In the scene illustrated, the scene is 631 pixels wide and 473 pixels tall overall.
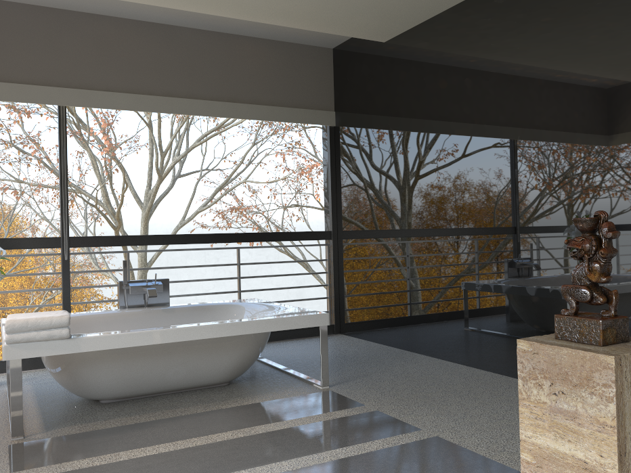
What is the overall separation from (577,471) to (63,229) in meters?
4.50

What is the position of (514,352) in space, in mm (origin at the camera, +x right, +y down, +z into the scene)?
(1385, 804, 4155)

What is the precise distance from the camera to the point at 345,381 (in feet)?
13.9

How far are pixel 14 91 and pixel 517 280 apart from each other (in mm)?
4168

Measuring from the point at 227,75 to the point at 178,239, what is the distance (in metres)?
1.64

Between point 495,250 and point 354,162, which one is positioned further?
point 354,162

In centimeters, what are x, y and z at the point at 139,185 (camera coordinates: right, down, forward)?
(-204, -59, 700)

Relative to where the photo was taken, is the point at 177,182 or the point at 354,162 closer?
the point at 354,162

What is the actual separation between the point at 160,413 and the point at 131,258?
11.6 ft

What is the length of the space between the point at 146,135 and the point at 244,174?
1297 millimetres

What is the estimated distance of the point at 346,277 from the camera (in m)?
6.16

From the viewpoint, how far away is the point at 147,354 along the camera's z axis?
3733 mm

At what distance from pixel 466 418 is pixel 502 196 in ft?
5.44

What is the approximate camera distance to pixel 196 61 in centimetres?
560

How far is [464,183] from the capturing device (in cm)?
457

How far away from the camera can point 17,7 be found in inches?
193

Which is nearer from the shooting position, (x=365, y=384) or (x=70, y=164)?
(x=365, y=384)

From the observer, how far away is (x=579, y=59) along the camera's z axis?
11.9 feet

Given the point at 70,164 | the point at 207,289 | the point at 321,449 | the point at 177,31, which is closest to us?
the point at 321,449

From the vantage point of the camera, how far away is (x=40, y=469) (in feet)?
9.07

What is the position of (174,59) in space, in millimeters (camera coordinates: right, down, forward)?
(-1293, -1626, 5508)

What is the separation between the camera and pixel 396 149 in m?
5.33

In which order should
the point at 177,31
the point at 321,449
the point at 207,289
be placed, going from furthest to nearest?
the point at 207,289 > the point at 177,31 > the point at 321,449
